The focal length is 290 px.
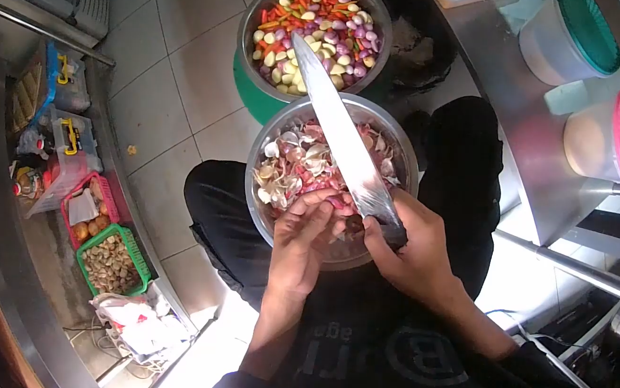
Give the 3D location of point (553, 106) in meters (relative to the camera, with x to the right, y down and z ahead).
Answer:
(0.724, -0.249, 0.608)

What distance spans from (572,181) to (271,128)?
34.72 inches

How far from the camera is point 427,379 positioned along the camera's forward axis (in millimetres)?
233

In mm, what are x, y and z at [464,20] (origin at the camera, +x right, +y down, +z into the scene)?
(417, -473, 606)

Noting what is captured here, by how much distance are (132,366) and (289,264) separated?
1431 millimetres

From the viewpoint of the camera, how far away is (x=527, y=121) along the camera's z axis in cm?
63.5

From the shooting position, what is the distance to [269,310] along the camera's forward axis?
0.370 metres

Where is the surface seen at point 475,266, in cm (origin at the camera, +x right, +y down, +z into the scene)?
(29.3, 13.6, 45.0)

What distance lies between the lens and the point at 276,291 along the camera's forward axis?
1.196ft

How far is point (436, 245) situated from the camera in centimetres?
28.4

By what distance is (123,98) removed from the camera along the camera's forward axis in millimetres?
1139

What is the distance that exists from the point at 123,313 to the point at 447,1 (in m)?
1.489

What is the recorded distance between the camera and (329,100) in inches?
9.86

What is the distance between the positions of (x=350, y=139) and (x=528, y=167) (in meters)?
0.690

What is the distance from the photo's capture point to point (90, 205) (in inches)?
34.65

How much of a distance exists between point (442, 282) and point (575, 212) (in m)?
0.749

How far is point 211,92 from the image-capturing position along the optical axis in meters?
1.092
